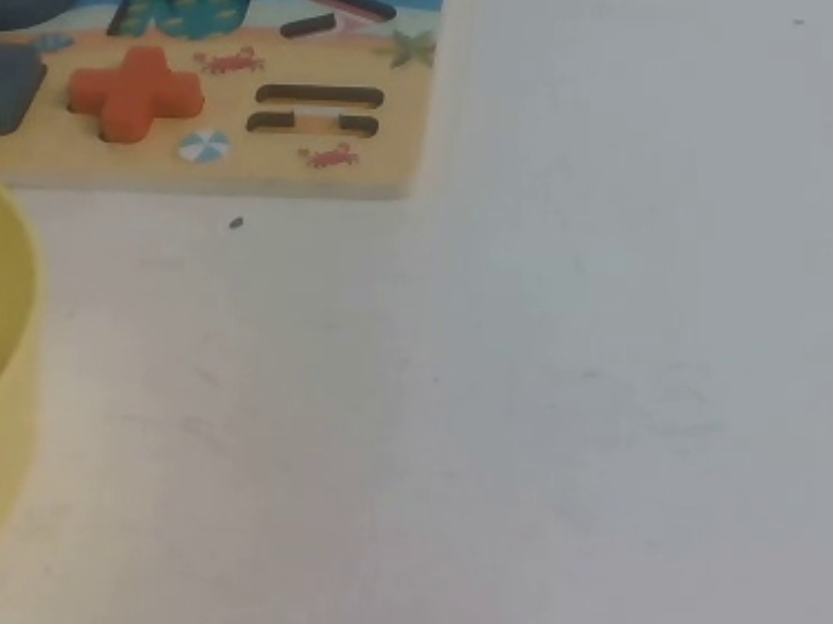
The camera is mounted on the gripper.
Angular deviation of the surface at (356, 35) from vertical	89 degrees
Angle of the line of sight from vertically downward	46 degrees
